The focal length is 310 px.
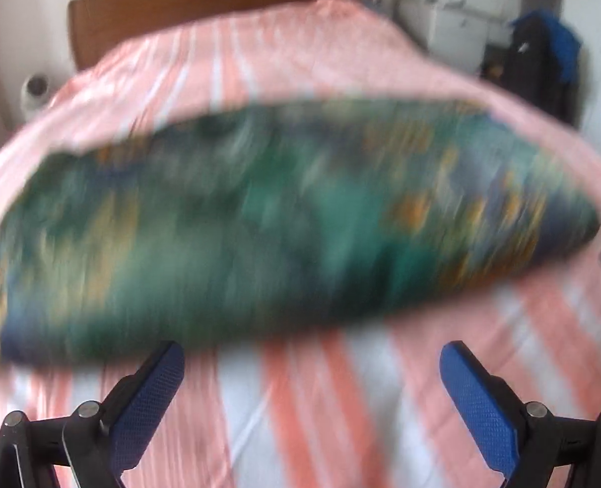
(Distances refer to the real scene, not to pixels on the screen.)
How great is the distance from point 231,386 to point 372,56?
112.8cm

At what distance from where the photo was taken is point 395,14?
1775mm

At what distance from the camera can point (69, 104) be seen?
33.38 inches

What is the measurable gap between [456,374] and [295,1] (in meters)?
2.041

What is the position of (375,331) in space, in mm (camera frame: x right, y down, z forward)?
(50, 59, 202)

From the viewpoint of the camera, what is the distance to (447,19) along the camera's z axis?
1.388m

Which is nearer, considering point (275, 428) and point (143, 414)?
point (143, 414)

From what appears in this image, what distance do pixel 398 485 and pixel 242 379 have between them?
0.373ft

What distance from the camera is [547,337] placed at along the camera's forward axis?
18.1cm

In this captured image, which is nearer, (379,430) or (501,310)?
(379,430)

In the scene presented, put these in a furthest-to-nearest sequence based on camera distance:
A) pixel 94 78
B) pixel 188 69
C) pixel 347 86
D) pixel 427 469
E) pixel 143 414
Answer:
pixel 94 78, pixel 188 69, pixel 347 86, pixel 427 469, pixel 143 414

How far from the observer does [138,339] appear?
166 millimetres

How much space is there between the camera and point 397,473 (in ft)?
0.434

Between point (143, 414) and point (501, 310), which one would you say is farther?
point (501, 310)

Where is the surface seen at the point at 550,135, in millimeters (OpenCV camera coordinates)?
(481, -220, 441)

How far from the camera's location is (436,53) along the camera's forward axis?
1.531 meters

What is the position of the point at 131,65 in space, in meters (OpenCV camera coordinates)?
(-0.788, -0.836, 1.138)

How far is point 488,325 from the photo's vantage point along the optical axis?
19.7 centimetres

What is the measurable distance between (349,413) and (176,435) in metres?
0.104

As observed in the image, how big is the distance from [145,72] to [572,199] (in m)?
1.350

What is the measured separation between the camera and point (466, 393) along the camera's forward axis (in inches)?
3.43

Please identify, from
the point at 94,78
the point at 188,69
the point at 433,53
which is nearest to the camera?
the point at 188,69

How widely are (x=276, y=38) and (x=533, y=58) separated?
1487 mm
